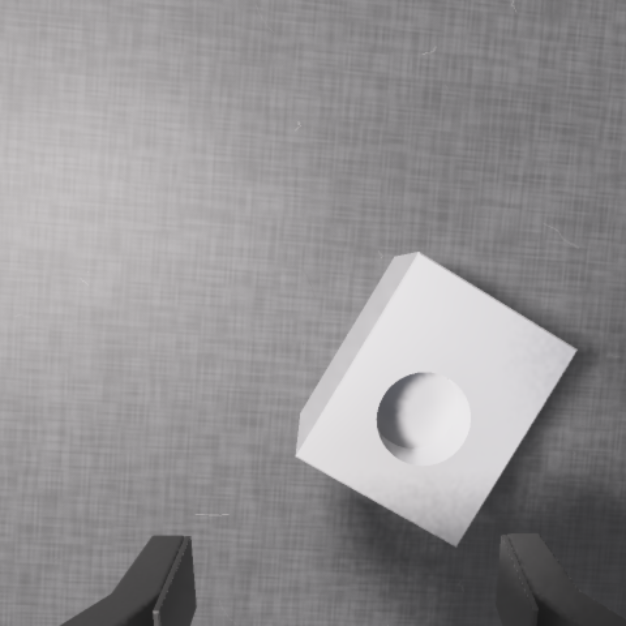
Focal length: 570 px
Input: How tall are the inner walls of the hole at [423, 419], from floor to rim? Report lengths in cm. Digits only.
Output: 1.5
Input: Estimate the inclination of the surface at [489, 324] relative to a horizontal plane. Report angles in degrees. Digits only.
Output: 0
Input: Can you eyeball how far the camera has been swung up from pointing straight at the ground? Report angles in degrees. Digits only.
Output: 4
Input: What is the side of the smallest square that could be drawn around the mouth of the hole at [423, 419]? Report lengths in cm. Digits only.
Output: 2.5
